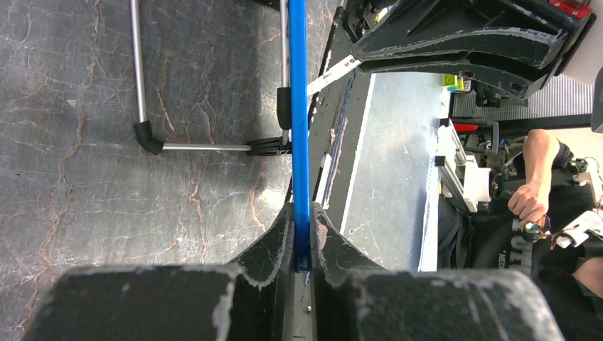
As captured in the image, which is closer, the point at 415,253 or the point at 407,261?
the point at 407,261

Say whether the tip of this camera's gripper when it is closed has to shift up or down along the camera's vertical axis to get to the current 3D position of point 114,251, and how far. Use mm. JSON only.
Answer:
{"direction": "down", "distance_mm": 36}

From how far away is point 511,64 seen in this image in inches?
7.72

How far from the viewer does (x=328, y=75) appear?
23.7cm

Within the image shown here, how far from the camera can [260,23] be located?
311mm

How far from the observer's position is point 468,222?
1.121 m

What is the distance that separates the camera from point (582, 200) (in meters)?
0.900

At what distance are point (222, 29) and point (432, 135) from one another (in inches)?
25.53

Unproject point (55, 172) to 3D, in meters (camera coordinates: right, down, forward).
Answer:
(-0.149, 0.000, 0.182)

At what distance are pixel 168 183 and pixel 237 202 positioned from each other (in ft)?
0.232

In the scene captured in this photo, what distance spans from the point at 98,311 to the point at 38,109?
0.200 metres

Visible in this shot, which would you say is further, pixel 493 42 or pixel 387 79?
pixel 387 79

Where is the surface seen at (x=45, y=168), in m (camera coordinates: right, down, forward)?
(-0.152, -0.002, 0.178)

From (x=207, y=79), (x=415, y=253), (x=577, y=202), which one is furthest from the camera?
(x=577, y=202)

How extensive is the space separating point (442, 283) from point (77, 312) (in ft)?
0.135

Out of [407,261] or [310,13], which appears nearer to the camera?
[310,13]

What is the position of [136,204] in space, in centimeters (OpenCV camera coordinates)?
(-12.1, 2.4, 21.8)

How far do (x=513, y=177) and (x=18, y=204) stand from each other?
43.72 inches

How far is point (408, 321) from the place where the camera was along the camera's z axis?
0.032 m

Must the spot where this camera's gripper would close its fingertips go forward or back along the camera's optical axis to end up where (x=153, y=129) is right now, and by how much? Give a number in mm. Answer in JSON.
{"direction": "forward", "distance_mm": 77}

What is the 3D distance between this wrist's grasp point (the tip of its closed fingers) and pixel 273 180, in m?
0.182

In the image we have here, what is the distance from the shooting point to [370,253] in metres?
0.511

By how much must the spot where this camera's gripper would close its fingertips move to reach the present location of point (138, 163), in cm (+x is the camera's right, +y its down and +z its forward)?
(-11.8, -2.4, 7.0)

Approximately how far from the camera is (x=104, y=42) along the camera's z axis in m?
0.201

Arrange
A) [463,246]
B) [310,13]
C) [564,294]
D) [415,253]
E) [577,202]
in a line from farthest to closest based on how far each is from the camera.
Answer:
[463,246]
[577,202]
[564,294]
[415,253]
[310,13]

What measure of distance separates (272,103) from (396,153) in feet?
1.128

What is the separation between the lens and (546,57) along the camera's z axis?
6.75 inches
